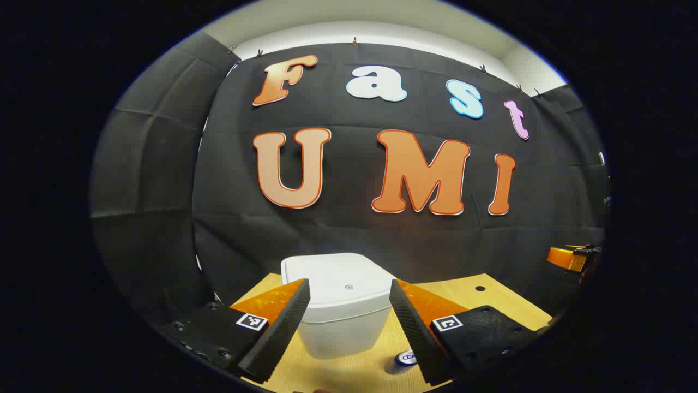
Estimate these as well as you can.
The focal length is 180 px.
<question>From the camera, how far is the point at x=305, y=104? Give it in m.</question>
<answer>0.569 m</answer>
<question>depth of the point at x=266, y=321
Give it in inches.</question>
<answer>2.7 in</answer>
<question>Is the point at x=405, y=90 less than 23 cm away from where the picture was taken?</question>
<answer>no</answer>
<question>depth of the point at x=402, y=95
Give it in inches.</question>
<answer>21.1 in</answer>
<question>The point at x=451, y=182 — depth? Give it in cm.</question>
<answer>56.6 cm</answer>
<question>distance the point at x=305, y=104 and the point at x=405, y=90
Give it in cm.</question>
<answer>40.3 cm</answer>
